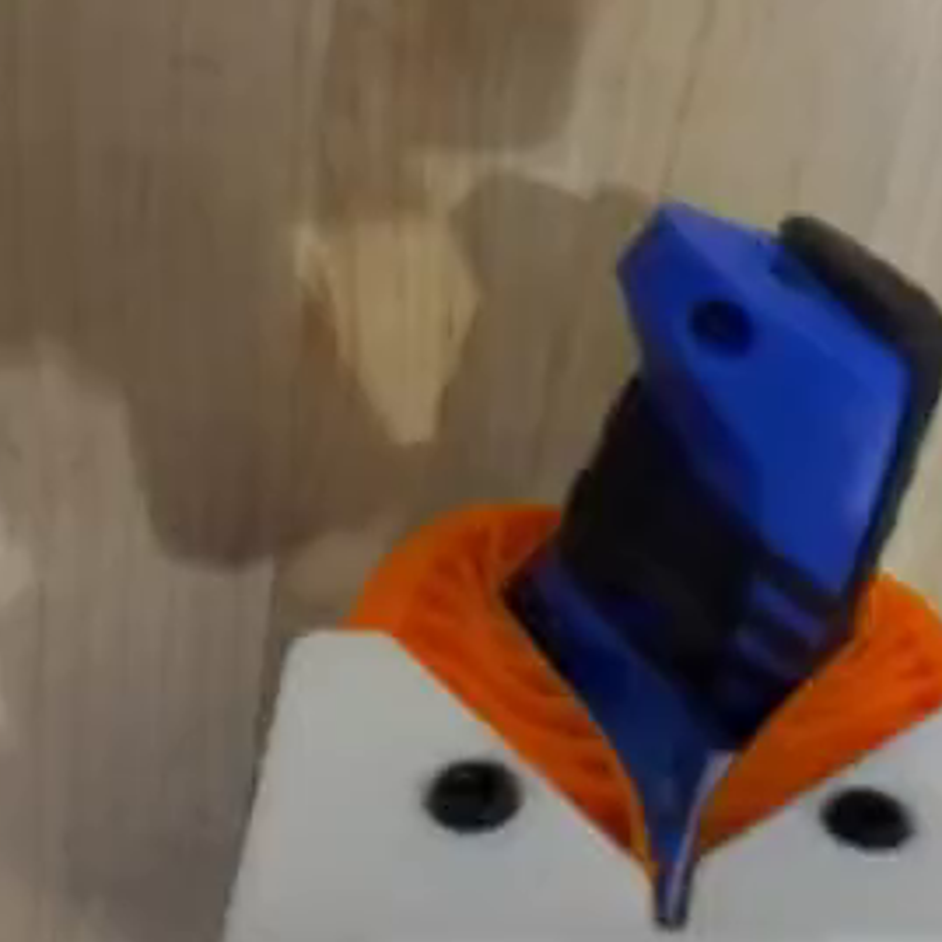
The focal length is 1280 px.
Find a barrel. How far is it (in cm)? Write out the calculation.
Pixel: (723, 449)
Opposite edges: (564, 507), (857, 614)
Apparent size = sqrt((857 - 564)^2 + (614 - 507)^2) = 312 px
True size ≈ 4.1 cm
Depth = focal length * true size / apparent size = 1280 * 4.1 / 312 = 16.8 cm
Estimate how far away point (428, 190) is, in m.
0.209
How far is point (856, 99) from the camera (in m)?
0.241
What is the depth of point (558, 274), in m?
0.226
